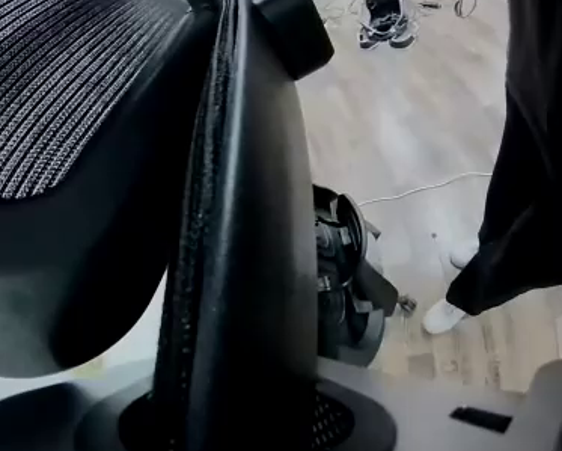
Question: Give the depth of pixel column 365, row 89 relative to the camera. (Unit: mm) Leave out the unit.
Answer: 1328

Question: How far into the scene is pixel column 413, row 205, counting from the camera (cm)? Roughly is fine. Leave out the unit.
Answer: 101

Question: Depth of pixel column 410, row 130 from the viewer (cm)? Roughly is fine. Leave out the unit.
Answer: 111

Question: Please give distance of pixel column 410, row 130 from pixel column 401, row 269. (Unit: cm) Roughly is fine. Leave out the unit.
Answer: 70

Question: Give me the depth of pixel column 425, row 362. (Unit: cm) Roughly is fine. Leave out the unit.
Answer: 77

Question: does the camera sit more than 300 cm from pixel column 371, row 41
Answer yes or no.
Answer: no

